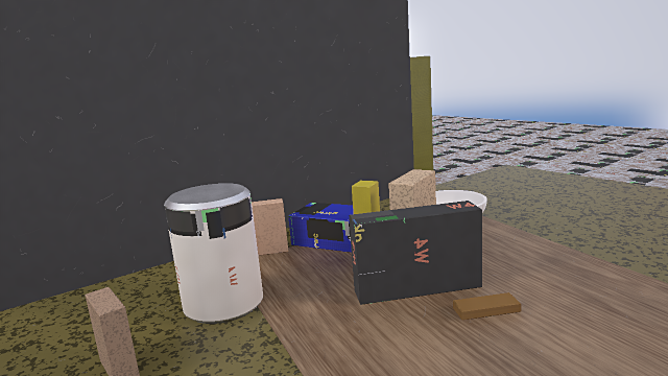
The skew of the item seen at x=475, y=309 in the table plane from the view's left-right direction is 7 degrees.
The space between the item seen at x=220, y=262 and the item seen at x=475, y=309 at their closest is 17.2 cm.
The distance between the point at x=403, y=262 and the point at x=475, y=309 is 7.2 cm.
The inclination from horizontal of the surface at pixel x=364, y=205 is 90 degrees.
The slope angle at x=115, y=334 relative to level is 90 degrees.
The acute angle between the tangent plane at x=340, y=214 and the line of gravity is 89 degrees.
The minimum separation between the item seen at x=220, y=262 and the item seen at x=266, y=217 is 7.8 cm.
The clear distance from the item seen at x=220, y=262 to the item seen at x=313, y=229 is 11.2 cm.
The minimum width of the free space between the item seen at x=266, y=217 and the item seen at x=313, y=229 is 0.6 cm.
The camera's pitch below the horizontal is 15 degrees.
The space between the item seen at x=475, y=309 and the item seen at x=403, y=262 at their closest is 2.9 cm.
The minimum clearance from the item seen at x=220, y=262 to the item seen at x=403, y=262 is 8.7 cm.
